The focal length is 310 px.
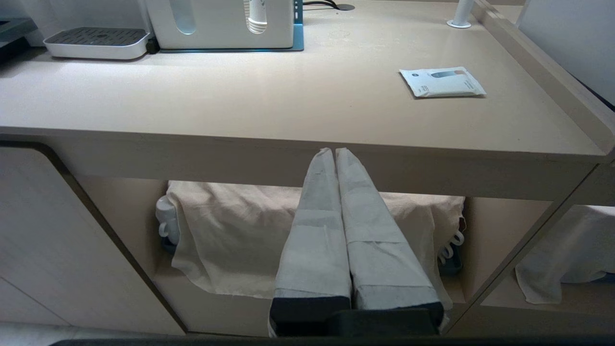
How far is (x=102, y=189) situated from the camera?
60.6 cm

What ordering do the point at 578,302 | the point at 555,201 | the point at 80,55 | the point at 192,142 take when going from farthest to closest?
the point at 578,302 → the point at 80,55 → the point at 555,201 → the point at 192,142

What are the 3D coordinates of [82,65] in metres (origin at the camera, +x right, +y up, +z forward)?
(-0.435, 0.216, 0.605)

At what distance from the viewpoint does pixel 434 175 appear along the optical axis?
0.46 m

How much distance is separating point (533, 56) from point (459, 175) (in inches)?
12.63

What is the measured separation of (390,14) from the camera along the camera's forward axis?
2.701 feet

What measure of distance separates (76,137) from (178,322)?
0.73 metres

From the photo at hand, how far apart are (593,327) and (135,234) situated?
116.1cm

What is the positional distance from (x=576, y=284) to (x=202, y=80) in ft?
3.34

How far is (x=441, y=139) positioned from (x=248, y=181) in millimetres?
296

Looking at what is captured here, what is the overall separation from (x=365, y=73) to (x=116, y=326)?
1132 millimetres

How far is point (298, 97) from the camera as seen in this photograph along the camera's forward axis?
1.687 ft

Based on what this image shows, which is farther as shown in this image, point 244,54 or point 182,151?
point 244,54

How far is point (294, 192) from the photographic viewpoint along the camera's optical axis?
0.78 meters

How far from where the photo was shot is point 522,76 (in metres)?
0.57

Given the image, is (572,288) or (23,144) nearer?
(23,144)

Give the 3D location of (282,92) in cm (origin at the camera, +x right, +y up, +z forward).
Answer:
(-4.2, 14.1, 52.7)

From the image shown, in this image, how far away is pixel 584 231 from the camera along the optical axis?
0.70 meters

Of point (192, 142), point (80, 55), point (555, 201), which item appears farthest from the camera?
point (80, 55)

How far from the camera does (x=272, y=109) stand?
487mm

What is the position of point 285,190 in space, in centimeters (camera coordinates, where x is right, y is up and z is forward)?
(-5.4, -3.3, 78.2)

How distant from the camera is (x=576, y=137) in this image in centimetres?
44.1

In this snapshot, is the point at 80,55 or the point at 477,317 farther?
the point at 477,317
